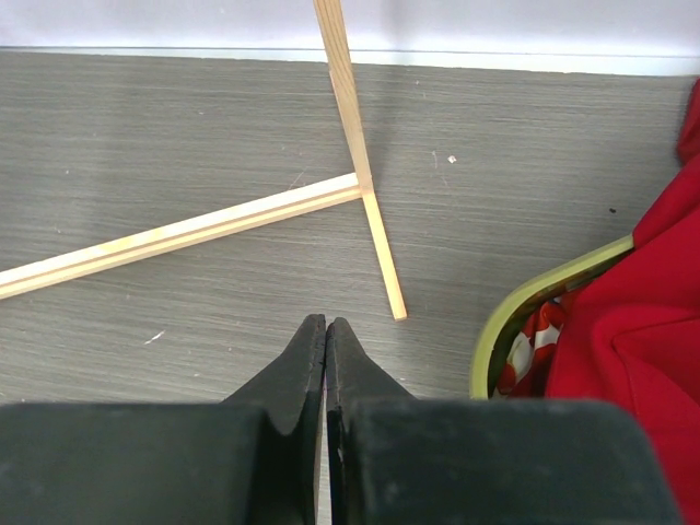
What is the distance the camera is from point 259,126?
52.3cm

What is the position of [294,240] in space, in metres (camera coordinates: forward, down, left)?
(0.488, -0.023, 0.057)

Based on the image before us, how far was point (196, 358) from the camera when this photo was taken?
0.472m

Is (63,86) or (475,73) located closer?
(475,73)

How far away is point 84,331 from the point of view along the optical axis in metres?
0.493

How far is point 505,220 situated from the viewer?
18.40 inches

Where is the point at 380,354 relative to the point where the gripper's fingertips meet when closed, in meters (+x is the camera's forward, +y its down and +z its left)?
(0.304, 0.068, -0.037)

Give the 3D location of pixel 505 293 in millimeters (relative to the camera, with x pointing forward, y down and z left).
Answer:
(452, 30, -147)

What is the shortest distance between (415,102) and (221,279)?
10.91 inches

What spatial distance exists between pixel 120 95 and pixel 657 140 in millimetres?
585

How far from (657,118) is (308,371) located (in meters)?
0.514

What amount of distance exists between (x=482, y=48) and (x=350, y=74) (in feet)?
0.951

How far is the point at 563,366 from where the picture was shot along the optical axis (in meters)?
0.278

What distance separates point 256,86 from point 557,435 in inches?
21.97

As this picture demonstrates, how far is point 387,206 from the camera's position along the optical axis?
48.5 centimetres

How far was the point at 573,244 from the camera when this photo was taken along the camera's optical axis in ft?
1.493

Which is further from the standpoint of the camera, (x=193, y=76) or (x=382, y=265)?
(x=193, y=76)

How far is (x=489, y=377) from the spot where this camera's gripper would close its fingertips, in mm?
171

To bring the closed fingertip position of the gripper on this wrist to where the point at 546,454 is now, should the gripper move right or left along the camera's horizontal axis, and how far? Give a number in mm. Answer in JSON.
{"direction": "right", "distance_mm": 22}

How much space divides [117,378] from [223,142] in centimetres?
27.7

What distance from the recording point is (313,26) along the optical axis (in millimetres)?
511

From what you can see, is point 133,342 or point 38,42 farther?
point 38,42

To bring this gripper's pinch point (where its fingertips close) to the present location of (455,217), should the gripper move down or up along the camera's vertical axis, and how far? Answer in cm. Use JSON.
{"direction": "up", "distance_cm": 6.5}

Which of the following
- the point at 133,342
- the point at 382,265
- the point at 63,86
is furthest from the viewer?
the point at 63,86

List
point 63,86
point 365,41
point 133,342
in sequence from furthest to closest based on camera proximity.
1. point 63,86
2. point 365,41
3. point 133,342

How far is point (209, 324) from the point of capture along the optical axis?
0.479m

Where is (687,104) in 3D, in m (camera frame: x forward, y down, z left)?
(0.473, -0.155, -0.330)
